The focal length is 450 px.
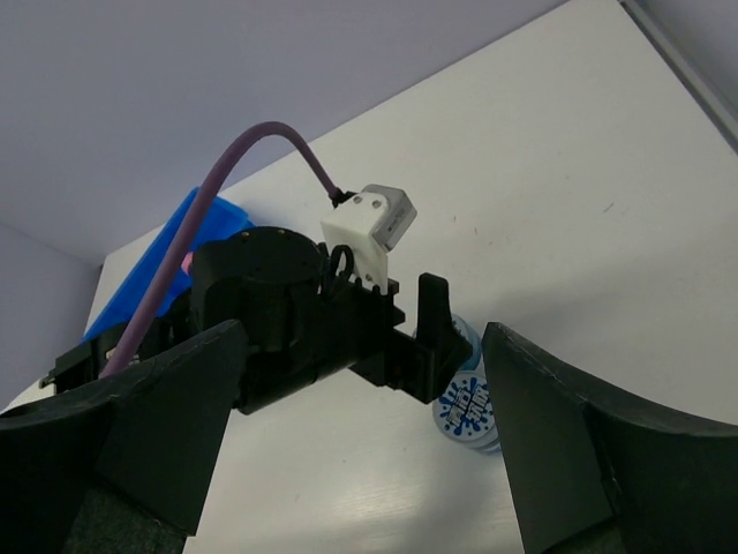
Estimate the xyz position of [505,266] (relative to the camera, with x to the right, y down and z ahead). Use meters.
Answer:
(0.143, -0.009, 0.514)

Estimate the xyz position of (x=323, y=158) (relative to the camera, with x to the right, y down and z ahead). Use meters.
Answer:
(-0.096, -0.198, 0.781)

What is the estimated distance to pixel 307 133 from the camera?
2.660 ft

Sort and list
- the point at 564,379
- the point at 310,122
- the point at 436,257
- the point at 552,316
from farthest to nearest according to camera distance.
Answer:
the point at 310,122 → the point at 436,257 → the point at 552,316 → the point at 564,379

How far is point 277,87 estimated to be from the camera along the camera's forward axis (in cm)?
73.1

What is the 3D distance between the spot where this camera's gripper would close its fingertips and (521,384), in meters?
0.058

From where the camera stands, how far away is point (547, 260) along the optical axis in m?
0.492

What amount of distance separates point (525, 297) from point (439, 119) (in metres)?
0.327

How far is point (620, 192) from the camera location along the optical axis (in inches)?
19.03

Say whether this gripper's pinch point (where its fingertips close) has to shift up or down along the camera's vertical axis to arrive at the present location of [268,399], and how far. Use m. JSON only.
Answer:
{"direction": "down", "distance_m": 0.061}

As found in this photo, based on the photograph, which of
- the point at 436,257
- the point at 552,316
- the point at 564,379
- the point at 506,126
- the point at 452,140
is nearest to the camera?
the point at 564,379

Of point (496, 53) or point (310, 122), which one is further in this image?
point (310, 122)

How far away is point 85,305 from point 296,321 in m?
0.969

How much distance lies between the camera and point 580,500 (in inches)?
3.01

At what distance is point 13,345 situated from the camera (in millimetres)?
852

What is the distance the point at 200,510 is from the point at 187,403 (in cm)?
3.1

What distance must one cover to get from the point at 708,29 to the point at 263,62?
580mm

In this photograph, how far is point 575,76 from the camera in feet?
1.918

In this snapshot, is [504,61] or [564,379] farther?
[504,61]

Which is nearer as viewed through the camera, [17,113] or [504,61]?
[504,61]

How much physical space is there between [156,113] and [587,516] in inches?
33.22

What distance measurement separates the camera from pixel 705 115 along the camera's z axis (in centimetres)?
47.4

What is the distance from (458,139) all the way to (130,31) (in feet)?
1.607

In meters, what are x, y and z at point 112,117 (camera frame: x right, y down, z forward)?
(-0.443, -0.260, 0.744)

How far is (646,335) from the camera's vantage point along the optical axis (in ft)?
1.345

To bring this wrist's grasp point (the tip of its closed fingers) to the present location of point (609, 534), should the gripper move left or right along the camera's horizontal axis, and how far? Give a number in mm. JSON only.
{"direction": "right", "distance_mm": 42}

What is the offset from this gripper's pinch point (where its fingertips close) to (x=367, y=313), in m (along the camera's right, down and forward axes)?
(-0.003, 0.010, 0.182)
